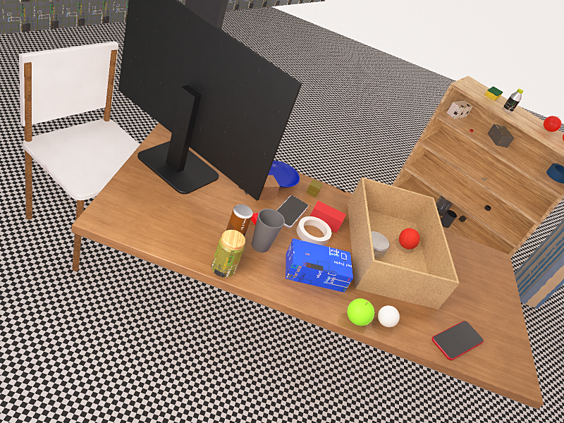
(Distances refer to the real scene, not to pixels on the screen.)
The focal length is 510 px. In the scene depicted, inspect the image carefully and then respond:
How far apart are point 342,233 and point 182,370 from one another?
97.0 cm

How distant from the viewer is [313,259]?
138.6 centimetres

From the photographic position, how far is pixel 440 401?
7.813ft

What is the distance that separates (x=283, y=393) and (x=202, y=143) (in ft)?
3.952

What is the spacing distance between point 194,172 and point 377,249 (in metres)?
0.613

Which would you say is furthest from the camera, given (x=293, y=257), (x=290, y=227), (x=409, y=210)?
(x=409, y=210)

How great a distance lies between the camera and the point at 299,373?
2.259 meters

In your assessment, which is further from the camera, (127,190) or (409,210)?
(409,210)

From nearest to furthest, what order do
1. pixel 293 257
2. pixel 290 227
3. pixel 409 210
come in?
pixel 293 257, pixel 290 227, pixel 409 210

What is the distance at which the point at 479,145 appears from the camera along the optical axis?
2.756 meters

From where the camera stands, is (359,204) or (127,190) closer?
(127,190)

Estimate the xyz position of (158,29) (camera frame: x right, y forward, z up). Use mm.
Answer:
(-342, 1418, 506)

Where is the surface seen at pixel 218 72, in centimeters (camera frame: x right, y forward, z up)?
(-16.6, 134.3, 36.7)

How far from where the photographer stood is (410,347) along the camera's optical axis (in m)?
1.346

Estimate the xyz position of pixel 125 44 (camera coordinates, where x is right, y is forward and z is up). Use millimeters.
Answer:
(-470, 1527, 501)

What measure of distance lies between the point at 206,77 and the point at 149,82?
0.247 m

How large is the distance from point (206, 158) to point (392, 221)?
668 millimetres

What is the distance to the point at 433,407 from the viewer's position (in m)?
2.343

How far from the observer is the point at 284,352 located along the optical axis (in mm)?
2313

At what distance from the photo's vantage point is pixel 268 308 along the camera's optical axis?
2.474 m

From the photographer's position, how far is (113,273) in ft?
7.687

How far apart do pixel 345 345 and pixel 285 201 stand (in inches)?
43.70

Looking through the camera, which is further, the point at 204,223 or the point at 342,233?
the point at 342,233
